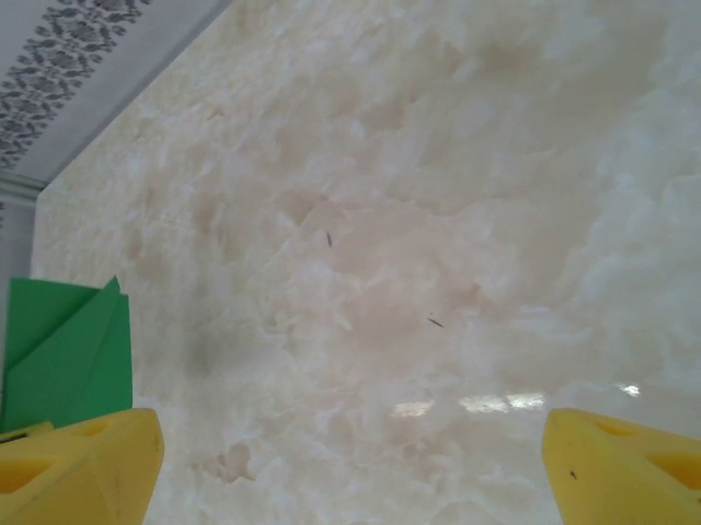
Tell me whether the jaws would still fall short of the green paper near (67, 376) once pushed 22 centimetres along their axis. Answer yes or no.
Answer:
No.
What lateral correction lines the TCP up with the green paper near (67, 376) in cm?
Answer:
Left: 17.3 centimetres.
